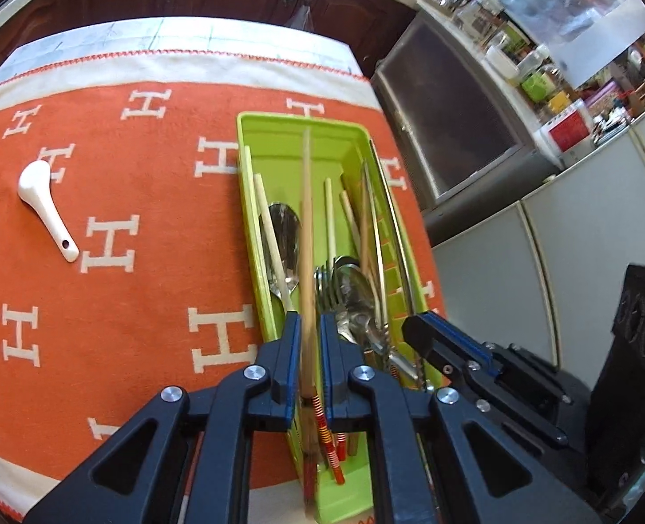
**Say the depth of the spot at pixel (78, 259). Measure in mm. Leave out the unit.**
141

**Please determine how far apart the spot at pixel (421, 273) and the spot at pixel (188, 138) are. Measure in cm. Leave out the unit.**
25.8

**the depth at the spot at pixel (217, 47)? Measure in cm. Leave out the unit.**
25.8

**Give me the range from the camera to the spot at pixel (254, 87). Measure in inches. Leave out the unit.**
10.0

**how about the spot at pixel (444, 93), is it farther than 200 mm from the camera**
yes

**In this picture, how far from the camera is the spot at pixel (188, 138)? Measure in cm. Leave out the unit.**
20.6

